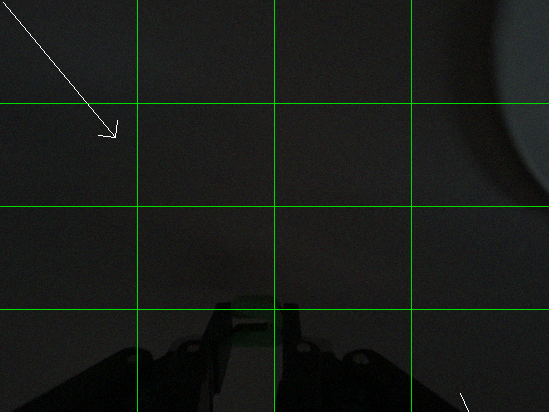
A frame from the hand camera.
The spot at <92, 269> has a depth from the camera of 20 cm.
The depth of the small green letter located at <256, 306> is 16 cm.
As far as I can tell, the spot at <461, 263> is 20 cm from the camera.
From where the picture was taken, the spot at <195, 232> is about 20 cm away.
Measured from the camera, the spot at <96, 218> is 20 cm away.
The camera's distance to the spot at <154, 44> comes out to 18 cm.
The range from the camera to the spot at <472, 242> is 20 cm.
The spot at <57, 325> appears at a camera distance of 21 cm.
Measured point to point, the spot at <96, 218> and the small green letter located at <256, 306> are 11 cm apart.
